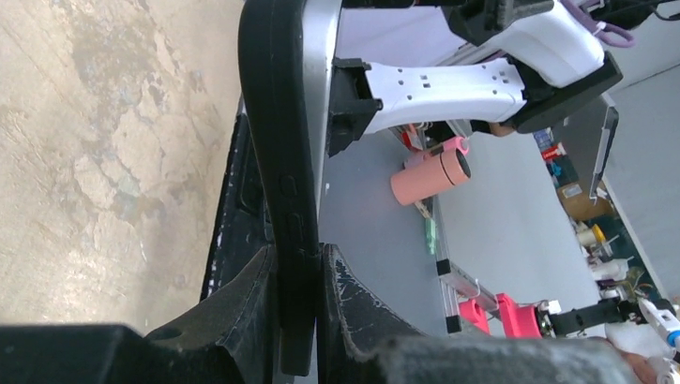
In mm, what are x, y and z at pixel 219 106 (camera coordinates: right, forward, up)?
(-140, 457, 99)

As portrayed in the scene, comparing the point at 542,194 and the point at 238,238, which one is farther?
the point at 542,194

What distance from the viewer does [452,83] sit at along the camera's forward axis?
44.6 cm

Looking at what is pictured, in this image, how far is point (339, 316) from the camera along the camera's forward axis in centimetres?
8.2

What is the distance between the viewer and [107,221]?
0.980 feet

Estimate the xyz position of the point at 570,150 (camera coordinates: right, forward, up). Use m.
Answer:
(0.442, 0.786, 0.081)

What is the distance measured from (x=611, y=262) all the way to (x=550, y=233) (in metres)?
0.368

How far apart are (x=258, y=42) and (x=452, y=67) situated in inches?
16.55

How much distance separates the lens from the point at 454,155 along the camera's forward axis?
2.347 feet

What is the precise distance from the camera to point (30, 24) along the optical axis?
0.993 feet

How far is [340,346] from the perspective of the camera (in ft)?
0.131

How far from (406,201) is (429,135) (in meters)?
0.438

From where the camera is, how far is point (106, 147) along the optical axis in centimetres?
32.1

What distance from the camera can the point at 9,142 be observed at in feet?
0.857

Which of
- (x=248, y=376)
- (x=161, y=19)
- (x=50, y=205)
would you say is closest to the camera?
(x=248, y=376)

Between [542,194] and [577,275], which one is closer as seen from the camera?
[577,275]

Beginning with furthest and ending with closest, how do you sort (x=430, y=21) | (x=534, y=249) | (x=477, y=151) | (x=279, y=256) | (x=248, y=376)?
(x=477, y=151) → (x=534, y=249) → (x=430, y=21) → (x=279, y=256) → (x=248, y=376)

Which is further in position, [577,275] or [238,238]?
[577,275]

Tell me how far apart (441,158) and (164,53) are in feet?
1.604

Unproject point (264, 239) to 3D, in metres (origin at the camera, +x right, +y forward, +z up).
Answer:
(-0.081, 0.433, -0.051)

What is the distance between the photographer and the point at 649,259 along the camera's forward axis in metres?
2.458

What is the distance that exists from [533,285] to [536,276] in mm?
53

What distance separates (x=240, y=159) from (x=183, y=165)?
76 millimetres
